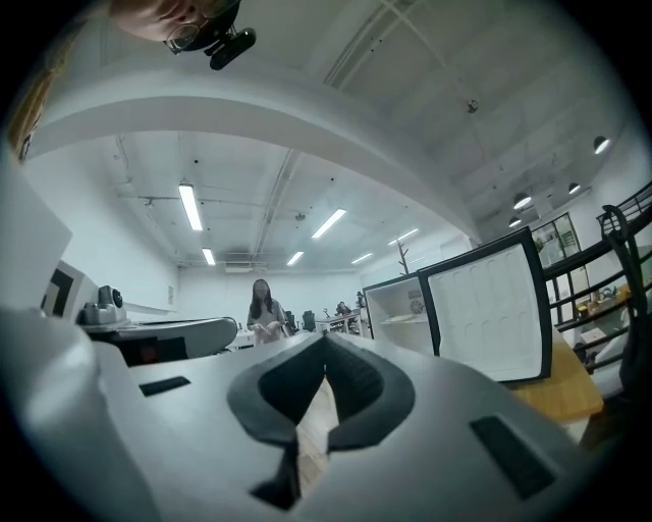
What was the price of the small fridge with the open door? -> Can't tell from the photo.
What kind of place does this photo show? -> It shows an indoor room with white walls and a high white ceiling, like an office or workshop.
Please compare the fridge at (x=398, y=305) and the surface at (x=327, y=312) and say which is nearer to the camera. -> fridge at (x=398, y=305)
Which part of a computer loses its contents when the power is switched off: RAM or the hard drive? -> RAM.
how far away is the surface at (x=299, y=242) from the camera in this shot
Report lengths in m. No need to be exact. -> 5.2
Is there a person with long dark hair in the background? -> Yes, there is.
